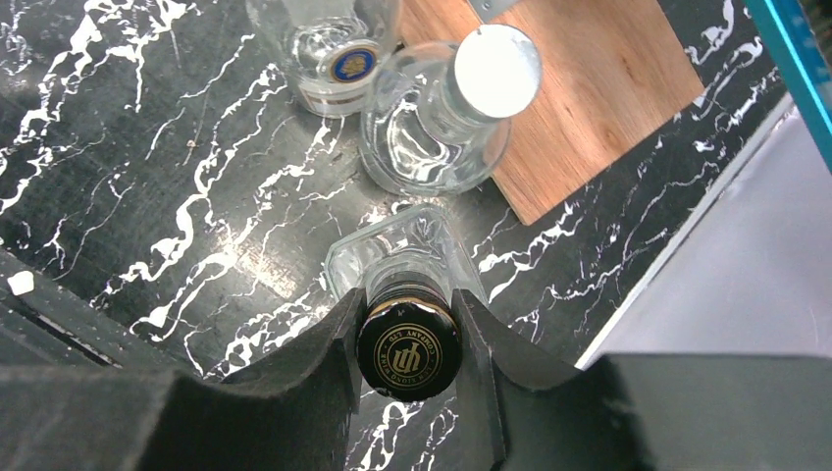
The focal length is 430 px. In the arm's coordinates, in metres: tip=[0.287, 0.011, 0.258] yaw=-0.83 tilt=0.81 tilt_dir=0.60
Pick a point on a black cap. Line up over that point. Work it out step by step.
Black cap: at (408, 348)
Where the gripper would land: (411, 294)
Gap right in the picture ≈ -0.006 m
Gap up in the picture ≈ -0.008 m
Picture right, in the arm's axes = (cos(yaw), sin(yaw)) = (cos(-0.83), sin(-0.83)) = (0.675, -0.738)
Picture up, in the arm's axes = (-sin(yaw), cos(yaw)) = (0.738, 0.675)
Move = gap right × picture right + gap up × picture up = -0.006 × (0.675, -0.738) + (-0.008) × (0.738, 0.675) = (-0.010, -0.001) m
Target = tip + move = (0.287, 0.011) + (-0.010, -0.001) = (0.277, 0.010) m
Length of the move = √((-0.010)² + (-0.001)²) = 0.010 m
Lined up before the move (within 0.02 m)? 0.010 < 0.02, so yes
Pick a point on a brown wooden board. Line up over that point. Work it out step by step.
Brown wooden board: at (622, 80)
Where the gripper would land: (411, 294)
Gap right in the picture ≈ 0.236 m
Gap up in the picture ≈ 0.149 m
Picture right, in the arm's axes = (cos(yaw), sin(yaw)) = (cos(-0.83), sin(-0.83)) = (0.675, -0.738)
Picture up, in the arm's axes = (-sin(yaw), cos(yaw)) = (0.738, 0.675)
Move = gap right × picture right + gap up × picture up = 0.236 × (0.675, -0.738) + 0.149 × (0.738, 0.675) = (0.269, -0.074) m
Target = tip + move = (0.287, 0.011) + (0.269, -0.074) = (0.556, -0.063) m
Length of the move = √(0.269² + (-0.074)²) = 0.279 m
Lined up before the move (within 0.02 m)? 0.279 ≥ 0.02, so no
